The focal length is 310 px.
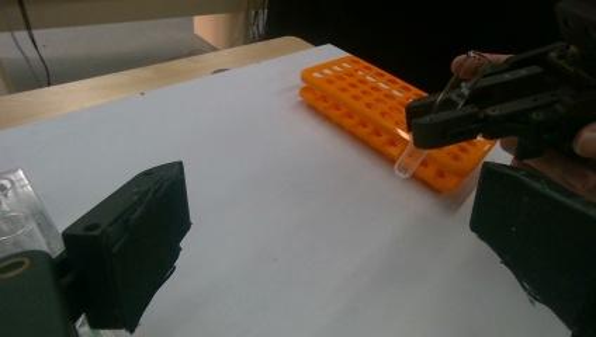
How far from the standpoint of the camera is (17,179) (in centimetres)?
18.1

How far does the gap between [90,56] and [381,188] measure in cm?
198.1

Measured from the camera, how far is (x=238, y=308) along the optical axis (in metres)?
0.220

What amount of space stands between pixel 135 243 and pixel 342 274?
21.3cm

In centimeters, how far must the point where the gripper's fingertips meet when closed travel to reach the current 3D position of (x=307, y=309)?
15.6

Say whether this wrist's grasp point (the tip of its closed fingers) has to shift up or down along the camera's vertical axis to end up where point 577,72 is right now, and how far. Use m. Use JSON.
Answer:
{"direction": "up", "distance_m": 0.060}

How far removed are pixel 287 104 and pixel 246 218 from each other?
0.208 meters

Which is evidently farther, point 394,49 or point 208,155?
point 394,49

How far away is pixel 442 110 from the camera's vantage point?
205 mm

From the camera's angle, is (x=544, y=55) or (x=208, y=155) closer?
(x=544, y=55)

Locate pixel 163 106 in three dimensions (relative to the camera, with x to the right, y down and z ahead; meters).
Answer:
(-0.167, -0.078, 0.380)

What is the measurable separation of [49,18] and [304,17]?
1.027m

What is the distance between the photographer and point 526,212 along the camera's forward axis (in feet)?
0.254

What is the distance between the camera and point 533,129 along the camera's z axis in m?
0.174

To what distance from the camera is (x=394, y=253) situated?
0.279 metres

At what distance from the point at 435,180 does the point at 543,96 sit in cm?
16.2

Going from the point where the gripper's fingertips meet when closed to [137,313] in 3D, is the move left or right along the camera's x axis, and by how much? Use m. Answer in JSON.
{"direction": "left", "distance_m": 0.046}

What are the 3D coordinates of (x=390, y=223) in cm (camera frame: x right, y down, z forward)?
(9.2, 5.5, 30.5)

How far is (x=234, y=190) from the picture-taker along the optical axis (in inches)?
11.82

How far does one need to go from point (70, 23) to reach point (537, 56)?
159.6 cm

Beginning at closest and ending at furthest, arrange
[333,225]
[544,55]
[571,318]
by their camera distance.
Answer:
[571,318], [544,55], [333,225]

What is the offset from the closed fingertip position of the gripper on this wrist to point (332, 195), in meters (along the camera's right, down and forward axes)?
(0.026, 0.026, 0.207)

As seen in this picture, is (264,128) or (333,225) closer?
(333,225)

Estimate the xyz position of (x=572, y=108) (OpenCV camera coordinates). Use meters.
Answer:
(0.152, -0.033, 0.168)

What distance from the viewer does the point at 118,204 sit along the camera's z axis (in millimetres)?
68

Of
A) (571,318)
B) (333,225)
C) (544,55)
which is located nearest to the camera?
(571,318)

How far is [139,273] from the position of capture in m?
0.069
